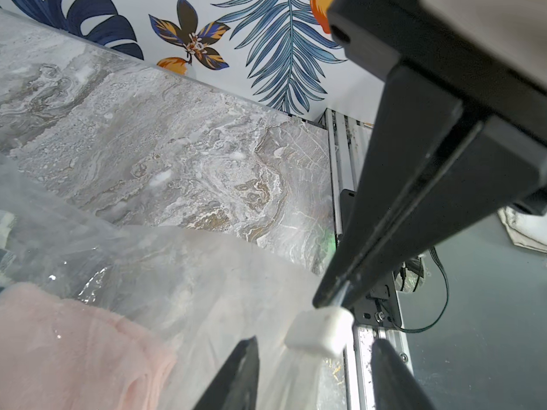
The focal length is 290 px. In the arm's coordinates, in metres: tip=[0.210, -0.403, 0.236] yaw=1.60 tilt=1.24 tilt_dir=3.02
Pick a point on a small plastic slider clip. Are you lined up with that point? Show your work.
Small plastic slider clip: pixel (319, 326)
Going straight down, the gripper lands at: (316, 356)
Error right in the image ≈ -0.004 m
Error up in the image ≈ 0.005 m
Image right, in the arm's axes = (cos(yaw), sin(yaw)) = (cos(1.60), sin(1.60)) = (-0.029, 1.000)
Image up, in the arm's axes = (-sin(yaw), cos(yaw)) = (-1.000, -0.029)
Move = error right · image right + error up · image up = -0.004 · (-0.029, 1.000) + 0.005 · (-1.000, -0.029) = (-0.005, -0.004) m
Target = tip + move = (0.210, -0.403) + (-0.005, -0.004) = (0.205, -0.407) m
Length of the move = √((-0.005)² + (-0.004)²) = 0.006 m
Lined up (within 0.02 m)? 0.006 < 0.02, so yes
